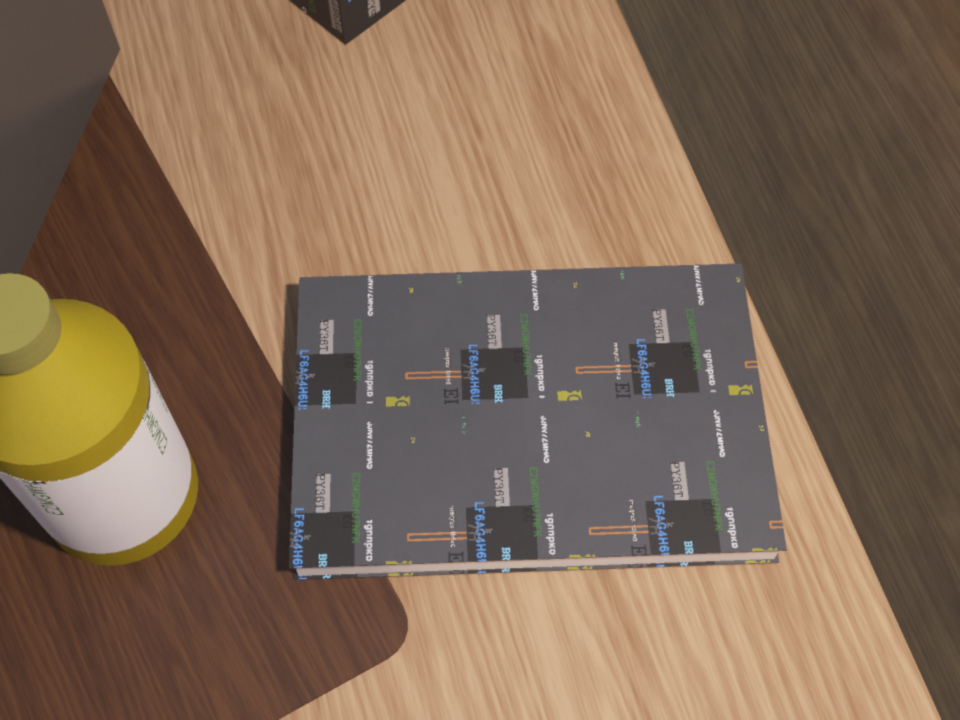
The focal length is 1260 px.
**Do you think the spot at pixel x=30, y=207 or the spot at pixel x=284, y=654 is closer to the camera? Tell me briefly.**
the spot at pixel x=284, y=654

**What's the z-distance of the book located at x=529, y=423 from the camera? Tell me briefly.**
53.2 cm or so.

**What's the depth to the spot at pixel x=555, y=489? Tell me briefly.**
Around 51.8 cm.

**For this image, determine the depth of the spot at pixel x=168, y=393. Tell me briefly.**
Approximately 55.6 cm.

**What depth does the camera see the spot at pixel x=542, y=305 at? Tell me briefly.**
Somewhere near 55.9 cm.

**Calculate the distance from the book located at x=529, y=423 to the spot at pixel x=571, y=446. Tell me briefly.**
Roughly 2.0 cm.

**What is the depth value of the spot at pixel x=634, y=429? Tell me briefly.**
Looks like 53.1 cm.

